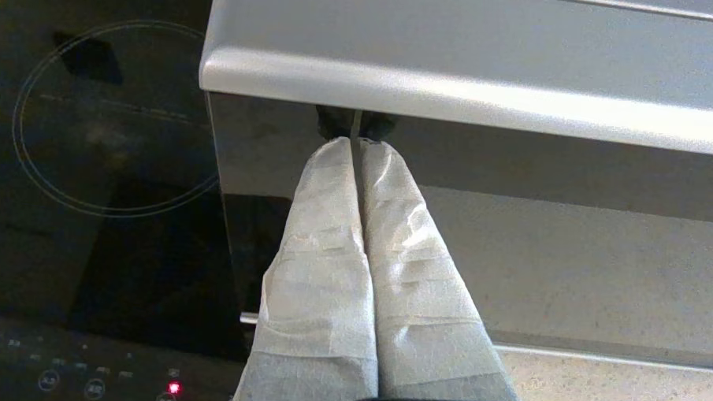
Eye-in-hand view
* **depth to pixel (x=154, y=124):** 35 centimeters.
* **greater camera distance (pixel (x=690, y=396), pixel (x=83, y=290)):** Pixel (x=690, y=396).
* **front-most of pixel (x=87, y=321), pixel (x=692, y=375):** Pixel (x=87, y=321).
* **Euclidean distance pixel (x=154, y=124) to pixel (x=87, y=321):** 14 centimeters.
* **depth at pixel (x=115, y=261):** 31 centimeters.
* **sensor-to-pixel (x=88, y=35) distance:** 37 centimeters.
